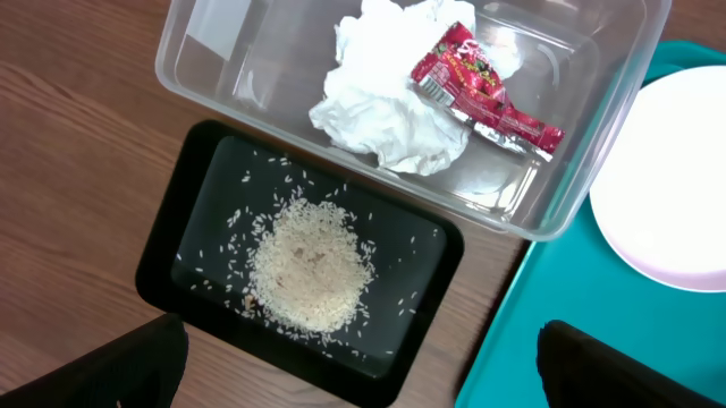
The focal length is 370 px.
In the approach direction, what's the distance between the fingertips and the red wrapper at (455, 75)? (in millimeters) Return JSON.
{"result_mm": 260}
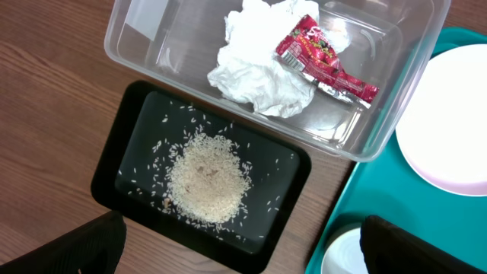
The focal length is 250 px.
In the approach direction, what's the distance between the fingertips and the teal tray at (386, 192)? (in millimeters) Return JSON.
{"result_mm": 199}
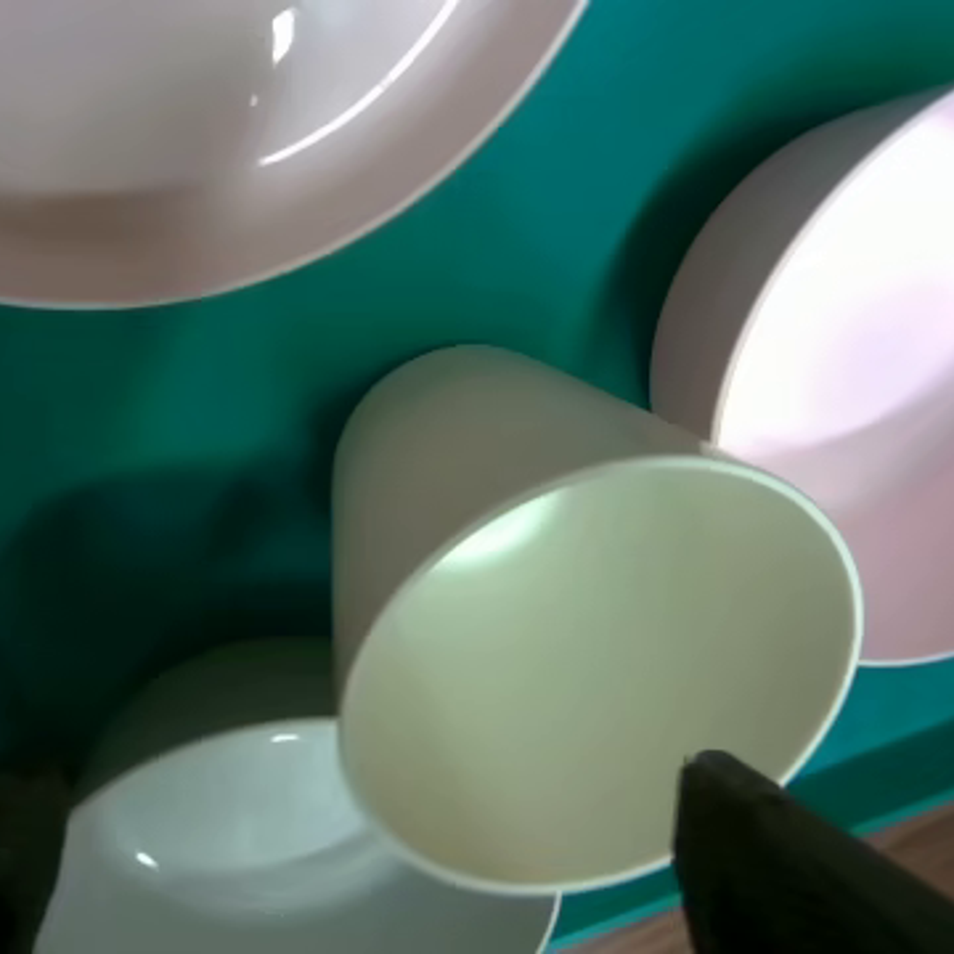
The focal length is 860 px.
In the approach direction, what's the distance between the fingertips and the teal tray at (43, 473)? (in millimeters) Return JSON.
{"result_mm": 93}
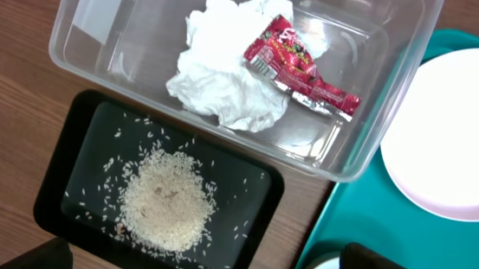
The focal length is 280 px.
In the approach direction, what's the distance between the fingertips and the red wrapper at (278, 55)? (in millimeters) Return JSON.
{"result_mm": 259}
